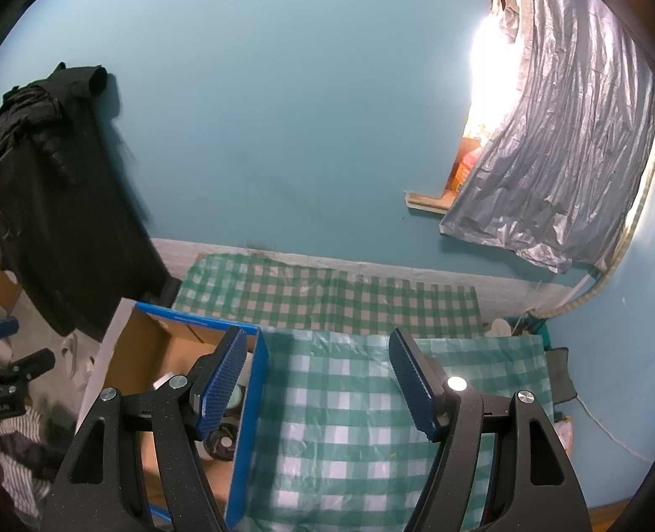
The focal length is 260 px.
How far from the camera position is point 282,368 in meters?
0.41

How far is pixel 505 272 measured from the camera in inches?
35.00

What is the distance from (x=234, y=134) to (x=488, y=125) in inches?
28.02

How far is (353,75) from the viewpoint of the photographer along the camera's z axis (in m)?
0.46

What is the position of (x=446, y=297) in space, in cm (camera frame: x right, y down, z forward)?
(46.0, 11.9, 91.3)

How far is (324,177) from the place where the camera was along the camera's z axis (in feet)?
2.26

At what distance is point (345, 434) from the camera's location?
13.46 inches

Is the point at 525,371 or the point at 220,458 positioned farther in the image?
the point at 525,371

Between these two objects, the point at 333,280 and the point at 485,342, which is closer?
the point at 485,342

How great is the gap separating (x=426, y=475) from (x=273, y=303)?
71.9 centimetres

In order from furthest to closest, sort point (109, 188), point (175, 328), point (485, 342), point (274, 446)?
1. point (109, 188)
2. point (485, 342)
3. point (175, 328)
4. point (274, 446)

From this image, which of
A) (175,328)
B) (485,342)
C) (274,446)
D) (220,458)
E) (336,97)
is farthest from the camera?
(336,97)

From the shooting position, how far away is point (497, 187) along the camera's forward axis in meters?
0.58

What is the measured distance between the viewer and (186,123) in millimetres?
563

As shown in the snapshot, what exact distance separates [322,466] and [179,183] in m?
0.87

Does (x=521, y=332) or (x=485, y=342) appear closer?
(x=485, y=342)

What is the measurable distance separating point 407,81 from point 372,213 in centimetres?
41.0

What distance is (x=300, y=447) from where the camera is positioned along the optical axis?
0.32 meters

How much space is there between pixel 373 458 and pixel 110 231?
103.9 centimetres

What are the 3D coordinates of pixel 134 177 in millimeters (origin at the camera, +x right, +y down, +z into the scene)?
(-701, -325, 706)

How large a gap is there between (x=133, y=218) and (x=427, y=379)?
3.693 feet

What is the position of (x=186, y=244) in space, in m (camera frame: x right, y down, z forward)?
(-0.589, -0.092, 0.963)

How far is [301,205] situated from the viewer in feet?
2.54
